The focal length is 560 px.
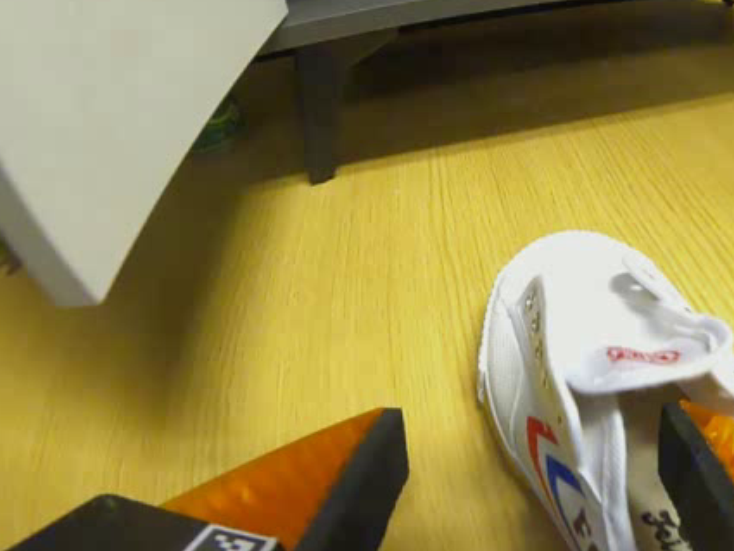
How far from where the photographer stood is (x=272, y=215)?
0.372m

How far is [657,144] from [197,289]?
12.46 inches

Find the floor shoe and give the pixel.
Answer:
(612, 396)

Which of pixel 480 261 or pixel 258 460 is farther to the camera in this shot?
pixel 480 261

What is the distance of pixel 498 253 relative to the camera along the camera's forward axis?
11.42 inches

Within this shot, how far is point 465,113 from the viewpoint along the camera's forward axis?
1.342 feet

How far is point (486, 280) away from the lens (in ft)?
0.910

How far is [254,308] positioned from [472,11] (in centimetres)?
22.8

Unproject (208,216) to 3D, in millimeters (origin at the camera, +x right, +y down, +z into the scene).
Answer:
(-115, -42, 386)

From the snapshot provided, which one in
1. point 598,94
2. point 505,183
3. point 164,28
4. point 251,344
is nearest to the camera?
point 164,28

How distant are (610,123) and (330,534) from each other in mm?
357

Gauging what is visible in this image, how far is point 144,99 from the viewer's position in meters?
0.149

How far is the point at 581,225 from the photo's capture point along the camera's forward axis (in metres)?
0.289

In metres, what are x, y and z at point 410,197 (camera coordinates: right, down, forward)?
(0.027, -0.056, 0.347)

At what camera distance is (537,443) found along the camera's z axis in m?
0.161

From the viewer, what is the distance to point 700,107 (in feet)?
1.110

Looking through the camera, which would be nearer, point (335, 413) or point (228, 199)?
point (335, 413)

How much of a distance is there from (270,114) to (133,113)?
0.368m
